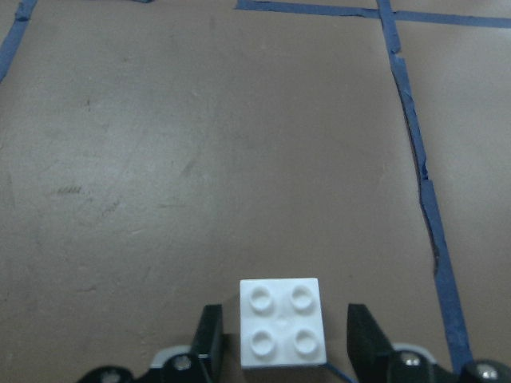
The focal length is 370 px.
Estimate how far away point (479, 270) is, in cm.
17.6
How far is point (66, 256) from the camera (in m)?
0.166
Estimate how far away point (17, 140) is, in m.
0.192
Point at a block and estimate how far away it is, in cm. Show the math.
Location: (281, 333)
Opposite edges: (281, 278), (283, 365)
Size in pixels = sqrt((283 - 281)^2 + (365 - 278)^2) = 87 px
Actual size ≈ 3.1 cm
Distance = focal length * actual size / size in pixels = 370 * 3.1 / 87 = 13.2 cm
